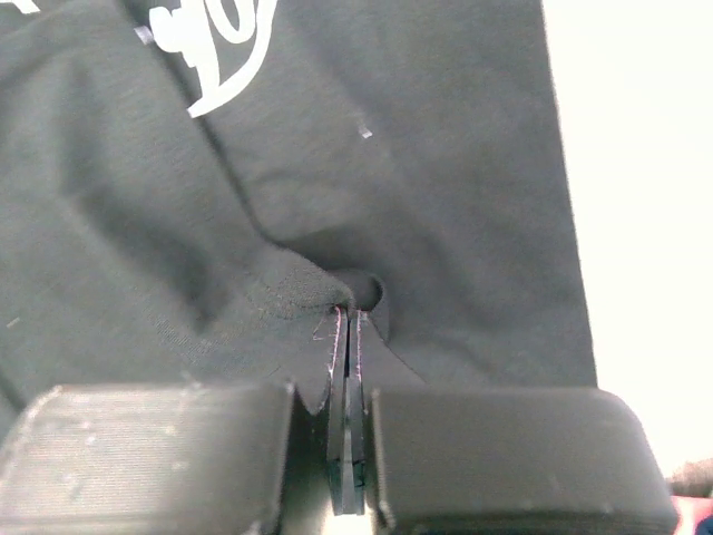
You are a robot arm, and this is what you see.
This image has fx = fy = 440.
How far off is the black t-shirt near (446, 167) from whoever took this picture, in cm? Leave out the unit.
15.7
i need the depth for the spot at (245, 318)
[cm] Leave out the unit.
17.8
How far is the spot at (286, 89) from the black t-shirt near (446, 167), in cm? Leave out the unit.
6.2
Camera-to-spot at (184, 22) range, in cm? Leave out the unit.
14.6
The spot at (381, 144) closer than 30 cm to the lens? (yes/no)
yes
